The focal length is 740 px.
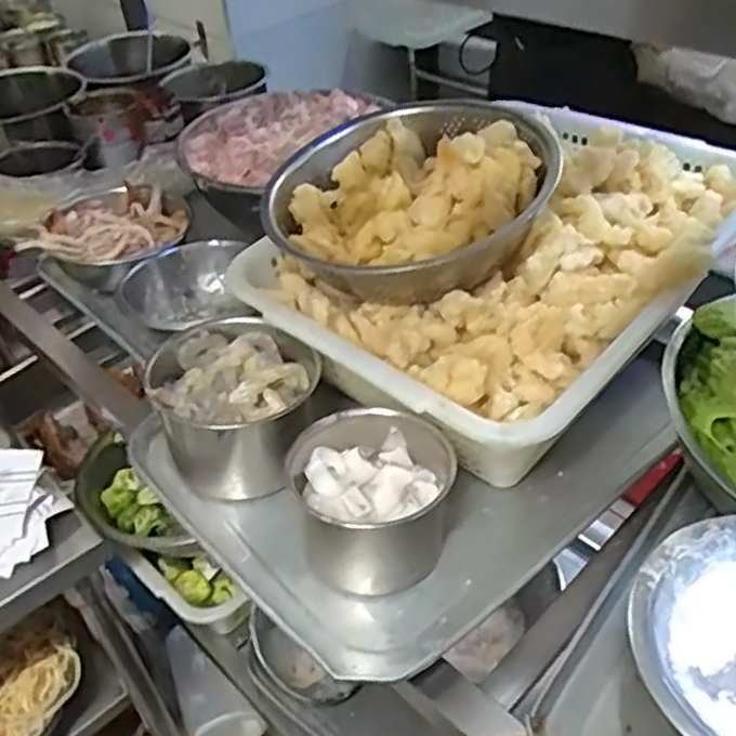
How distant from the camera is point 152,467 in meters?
0.656

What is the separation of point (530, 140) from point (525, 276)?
0.147 m

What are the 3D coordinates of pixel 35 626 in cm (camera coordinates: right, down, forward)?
(-47.7, 37.0, 106.7)

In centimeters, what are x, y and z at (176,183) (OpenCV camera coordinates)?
(-24.8, -24.0, 96.6)

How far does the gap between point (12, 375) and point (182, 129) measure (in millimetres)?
695

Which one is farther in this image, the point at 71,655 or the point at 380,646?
the point at 71,655

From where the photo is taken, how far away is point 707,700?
1.333 feet

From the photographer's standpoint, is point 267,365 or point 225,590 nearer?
point 267,365

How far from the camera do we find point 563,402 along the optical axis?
52.2cm

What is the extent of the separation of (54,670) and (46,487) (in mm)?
301

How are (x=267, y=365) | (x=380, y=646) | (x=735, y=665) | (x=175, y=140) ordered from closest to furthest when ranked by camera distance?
1. (x=735, y=665)
2. (x=380, y=646)
3. (x=267, y=365)
4. (x=175, y=140)

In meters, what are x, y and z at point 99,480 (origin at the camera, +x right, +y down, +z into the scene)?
(-0.389, 0.162, 1.076)

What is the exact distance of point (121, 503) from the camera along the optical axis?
101.8 centimetres

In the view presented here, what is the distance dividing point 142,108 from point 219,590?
0.650m

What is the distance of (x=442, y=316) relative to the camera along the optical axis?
60.6 centimetres

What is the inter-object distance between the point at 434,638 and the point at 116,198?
68.9cm

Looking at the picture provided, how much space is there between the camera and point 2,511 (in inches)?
34.67

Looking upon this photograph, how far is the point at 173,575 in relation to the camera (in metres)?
1.022

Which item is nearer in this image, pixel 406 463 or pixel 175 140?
pixel 406 463

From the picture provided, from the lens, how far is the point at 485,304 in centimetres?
59.8

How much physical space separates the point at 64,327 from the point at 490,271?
0.558 meters

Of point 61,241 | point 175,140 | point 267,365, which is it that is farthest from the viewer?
point 175,140

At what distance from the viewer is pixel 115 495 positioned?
3.366 feet
